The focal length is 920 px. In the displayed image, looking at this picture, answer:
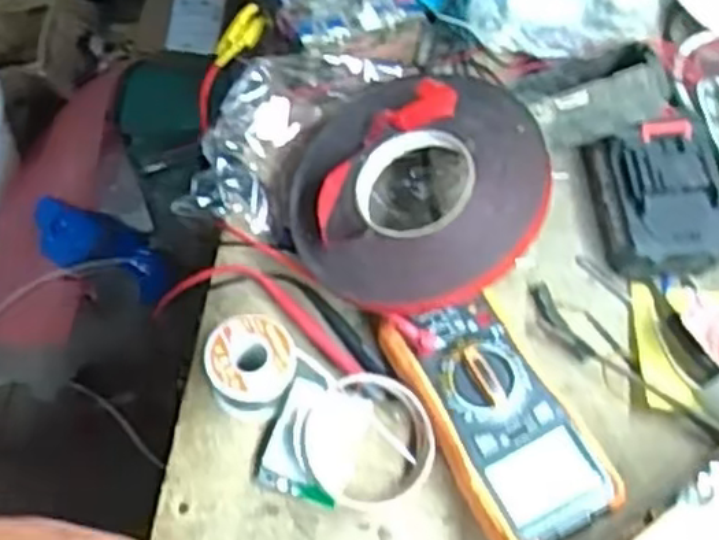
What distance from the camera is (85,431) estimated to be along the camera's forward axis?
1.282 m

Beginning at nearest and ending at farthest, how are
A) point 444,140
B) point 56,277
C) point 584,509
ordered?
point 584,509 → point 444,140 → point 56,277

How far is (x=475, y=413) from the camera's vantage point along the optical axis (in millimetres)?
565

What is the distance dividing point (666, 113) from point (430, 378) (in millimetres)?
249

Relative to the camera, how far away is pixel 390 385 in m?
0.572

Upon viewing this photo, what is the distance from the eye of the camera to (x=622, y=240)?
0.615 meters

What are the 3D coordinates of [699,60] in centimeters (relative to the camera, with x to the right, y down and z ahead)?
(26.2, -16.1, 71.5)

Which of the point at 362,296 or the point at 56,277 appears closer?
the point at 362,296

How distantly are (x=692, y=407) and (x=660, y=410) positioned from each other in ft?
0.069

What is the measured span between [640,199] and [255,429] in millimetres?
292

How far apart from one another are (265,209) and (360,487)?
0.195 metres

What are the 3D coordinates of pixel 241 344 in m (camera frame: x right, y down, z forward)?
(-0.072, 0.045, 0.562)

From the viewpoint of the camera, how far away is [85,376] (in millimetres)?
1298

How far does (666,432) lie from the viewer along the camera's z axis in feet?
2.009

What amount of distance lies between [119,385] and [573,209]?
0.820 meters

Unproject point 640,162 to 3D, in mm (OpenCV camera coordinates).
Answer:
(187, -72, 618)

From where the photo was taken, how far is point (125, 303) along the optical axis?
1316 mm

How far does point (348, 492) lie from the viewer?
57.2 cm

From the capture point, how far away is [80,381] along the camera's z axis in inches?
51.15

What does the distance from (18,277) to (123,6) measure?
0.437 meters

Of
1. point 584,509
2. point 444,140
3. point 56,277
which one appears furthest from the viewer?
point 56,277

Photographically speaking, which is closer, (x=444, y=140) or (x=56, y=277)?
(x=444, y=140)

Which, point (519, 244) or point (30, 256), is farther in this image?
point (30, 256)
